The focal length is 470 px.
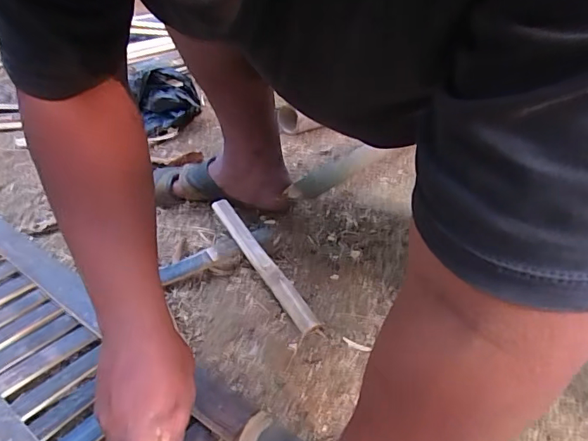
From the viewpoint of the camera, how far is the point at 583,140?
14.8cm

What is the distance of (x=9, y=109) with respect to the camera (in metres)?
1.073

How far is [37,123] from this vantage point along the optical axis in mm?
371

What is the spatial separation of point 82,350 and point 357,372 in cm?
31.2

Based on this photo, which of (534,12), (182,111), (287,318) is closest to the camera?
(534,12)

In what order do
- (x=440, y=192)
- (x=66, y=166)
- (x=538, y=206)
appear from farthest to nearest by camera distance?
1. (x=66, y=166)
2. (x=440, y=192)
3. (x=538, y=206)

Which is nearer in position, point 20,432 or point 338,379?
point 20,432

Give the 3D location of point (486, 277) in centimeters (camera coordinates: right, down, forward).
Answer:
(7.3, 2.2, 18.4)

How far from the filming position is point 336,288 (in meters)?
0.617

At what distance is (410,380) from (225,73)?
0.527 metres

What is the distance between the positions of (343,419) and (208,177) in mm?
417

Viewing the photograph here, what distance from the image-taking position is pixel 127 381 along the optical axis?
1.182 ft

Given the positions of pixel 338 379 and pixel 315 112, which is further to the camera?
pixel 338 379

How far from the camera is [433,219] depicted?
0.198m

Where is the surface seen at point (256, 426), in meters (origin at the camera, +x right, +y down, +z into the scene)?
(-0.035, 0.190, 0.435)

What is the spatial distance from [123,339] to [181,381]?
0.057 m

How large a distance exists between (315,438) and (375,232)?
335 millimetres

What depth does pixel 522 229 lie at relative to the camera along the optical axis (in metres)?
0.168

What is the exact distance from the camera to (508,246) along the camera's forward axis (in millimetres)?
175

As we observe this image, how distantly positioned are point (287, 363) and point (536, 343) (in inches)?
14.63

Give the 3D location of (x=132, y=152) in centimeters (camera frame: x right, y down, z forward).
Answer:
(-13.9, -5.9, 39.9)

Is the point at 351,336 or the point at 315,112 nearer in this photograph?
the point at 315,112

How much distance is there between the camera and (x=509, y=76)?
150 mm
